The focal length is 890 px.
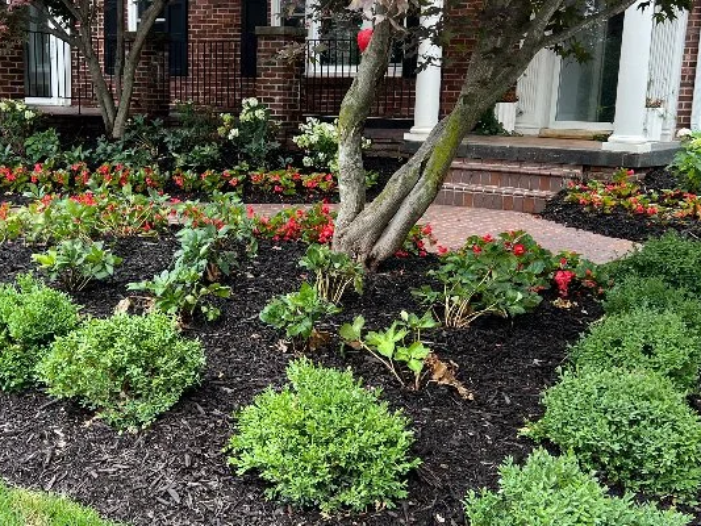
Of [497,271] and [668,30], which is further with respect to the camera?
[668,30]

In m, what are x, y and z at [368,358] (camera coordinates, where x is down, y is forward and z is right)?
(0.40, 3.79, 0.08)

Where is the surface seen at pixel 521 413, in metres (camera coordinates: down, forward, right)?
(0.58, 3.49, 0.65)

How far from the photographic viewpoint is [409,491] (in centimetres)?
292

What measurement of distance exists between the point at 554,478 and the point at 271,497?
875 mm

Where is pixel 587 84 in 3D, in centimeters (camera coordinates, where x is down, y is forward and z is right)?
(-212, 1083, 281)

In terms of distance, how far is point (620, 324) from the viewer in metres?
3.85

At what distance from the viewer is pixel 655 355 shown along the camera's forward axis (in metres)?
3.62

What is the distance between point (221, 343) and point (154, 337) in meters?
0.61

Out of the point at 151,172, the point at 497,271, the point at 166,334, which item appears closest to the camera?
the point at 166,334

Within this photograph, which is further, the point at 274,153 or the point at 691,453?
the point at 274,153

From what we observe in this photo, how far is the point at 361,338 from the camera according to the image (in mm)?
3815

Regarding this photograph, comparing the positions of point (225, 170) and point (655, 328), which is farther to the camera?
point (225, 170)

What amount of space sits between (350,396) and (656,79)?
7617mm

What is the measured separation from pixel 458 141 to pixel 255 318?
1.40 metres

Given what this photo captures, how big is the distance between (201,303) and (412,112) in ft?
26.0

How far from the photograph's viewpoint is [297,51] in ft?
22.2

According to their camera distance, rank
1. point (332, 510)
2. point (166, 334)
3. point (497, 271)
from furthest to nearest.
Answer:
point (497, 271) → point (166, 334) → point (332, 510)

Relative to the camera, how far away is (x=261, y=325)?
413 centimetres

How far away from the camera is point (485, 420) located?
3.40 m

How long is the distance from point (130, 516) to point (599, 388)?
164cm

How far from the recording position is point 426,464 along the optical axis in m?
3.04

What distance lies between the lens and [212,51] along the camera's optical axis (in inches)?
470
